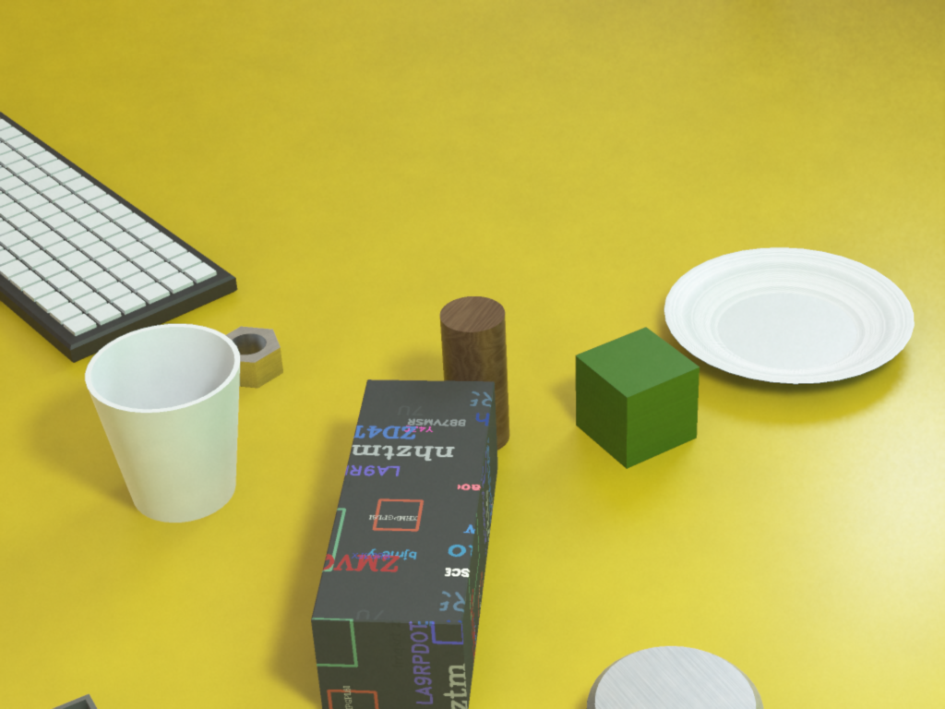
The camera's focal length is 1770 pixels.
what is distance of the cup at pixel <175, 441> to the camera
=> About 99 centimeters from the camera.
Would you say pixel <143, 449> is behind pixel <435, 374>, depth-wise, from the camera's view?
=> no
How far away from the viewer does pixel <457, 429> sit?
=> Somewhere near 99 centimeters.
